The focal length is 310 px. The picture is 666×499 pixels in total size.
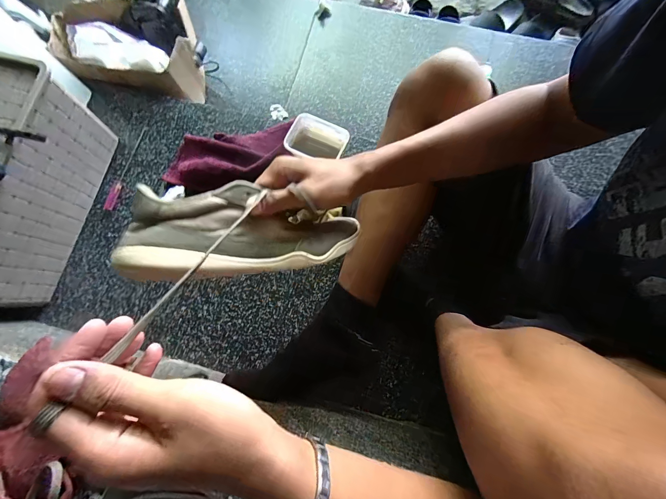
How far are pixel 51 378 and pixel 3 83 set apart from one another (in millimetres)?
586

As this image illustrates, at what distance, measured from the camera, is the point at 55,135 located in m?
0.503

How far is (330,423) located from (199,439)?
1.011ft

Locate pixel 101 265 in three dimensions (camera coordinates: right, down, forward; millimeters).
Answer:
(-437, 29, 584)

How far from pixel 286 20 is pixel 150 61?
44.2 cm

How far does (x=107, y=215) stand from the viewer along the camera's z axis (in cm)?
60.9

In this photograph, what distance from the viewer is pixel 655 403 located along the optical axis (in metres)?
0.150

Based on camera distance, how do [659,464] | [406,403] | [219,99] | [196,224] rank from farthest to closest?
[219,99], [406,403], [196,224], [659,464]

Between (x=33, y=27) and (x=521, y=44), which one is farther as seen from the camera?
(x=521, y=44)

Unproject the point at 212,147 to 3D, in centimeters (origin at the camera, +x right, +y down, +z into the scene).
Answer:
(-24.2, -20.6, 61.9)

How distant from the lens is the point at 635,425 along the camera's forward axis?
13.4 cm

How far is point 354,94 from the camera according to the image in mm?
826

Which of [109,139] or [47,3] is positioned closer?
[109,139]

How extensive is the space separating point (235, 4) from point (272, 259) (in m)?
0.955

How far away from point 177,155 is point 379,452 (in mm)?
629

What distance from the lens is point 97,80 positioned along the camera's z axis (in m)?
0.663

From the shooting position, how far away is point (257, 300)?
561mm

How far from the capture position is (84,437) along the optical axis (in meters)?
0.154

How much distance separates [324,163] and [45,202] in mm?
500

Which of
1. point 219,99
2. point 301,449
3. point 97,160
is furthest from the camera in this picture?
point 219,99

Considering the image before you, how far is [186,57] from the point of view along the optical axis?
2.215 ft

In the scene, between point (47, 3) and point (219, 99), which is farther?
point (47, 3)

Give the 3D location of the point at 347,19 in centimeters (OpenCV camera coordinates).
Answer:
(4.3, -66.4, 89.0)
